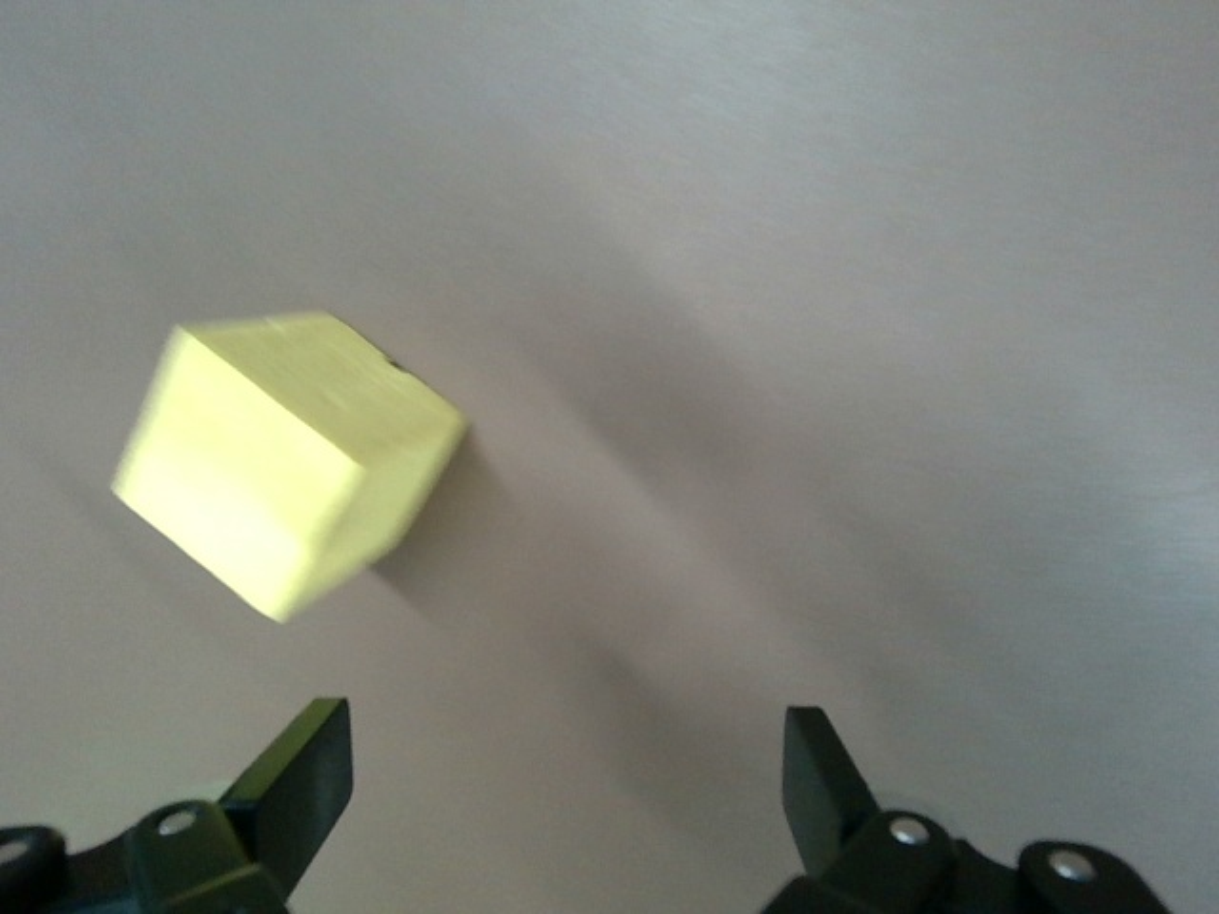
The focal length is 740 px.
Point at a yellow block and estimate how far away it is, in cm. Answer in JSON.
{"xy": [286, 456], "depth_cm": 19.2}
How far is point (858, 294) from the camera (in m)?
0.204
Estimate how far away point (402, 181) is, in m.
0.229
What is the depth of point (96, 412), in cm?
28.4
